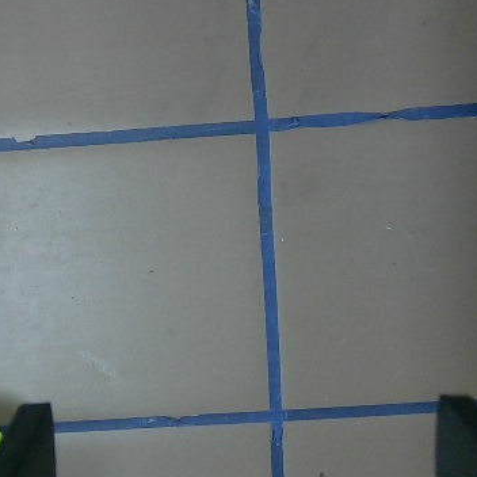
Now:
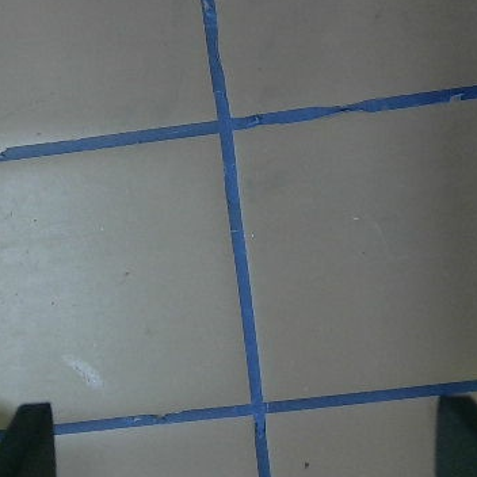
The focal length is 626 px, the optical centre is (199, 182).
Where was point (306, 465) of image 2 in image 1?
[322, 476]
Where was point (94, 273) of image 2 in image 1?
[117, 269]
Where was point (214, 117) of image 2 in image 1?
[251, 116]
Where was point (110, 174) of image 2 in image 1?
[141, 168]
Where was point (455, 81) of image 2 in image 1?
out of view
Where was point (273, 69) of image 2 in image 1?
[314, 71]
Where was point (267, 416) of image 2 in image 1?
[285, 424]
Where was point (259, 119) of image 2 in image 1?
[297, 122]
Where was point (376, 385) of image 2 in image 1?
[397, 398]
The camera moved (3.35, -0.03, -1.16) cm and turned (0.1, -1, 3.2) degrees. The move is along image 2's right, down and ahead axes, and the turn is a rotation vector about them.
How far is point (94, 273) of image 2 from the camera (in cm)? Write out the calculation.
Match in image 1: (117, 269)
Lens distortion: small
Corrected for the turn = (117, 269) rotated by (-0.1, 1, -3.2) degrees = (133, 274)
Parallax in x = 133 - 94 = 39 px
Pixels from centre = 133 - 199 = -66 px
Depth = (focal length * move right - pixels from centre * move ahead) / parallax = (626 * 3.35 - (-66) * (-1.16)) / 39 = (2097.1 - 76.56) / 39 = 2020.54 / 39 = 51.8 cm
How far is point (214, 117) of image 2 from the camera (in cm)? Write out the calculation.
Match in image 1: (251, 116)
Lens distortion: small
Corrected for the turn = (251, 116) rotated by (-0.1, 1, -3.2) degrees = (258, 114)
Parallax in x = 258 - 214 = 44 px
Pixels from centre = 258 - 199 = 59 px
Depth = (focal length * move right - pixels from centre * move ahead) / parallax = (626 * 3.35 - 59 * (-1.16)) / 44 = (2097.1 - (-68.44)) / 44 = 2165.54 / 44 = 49.2 cm
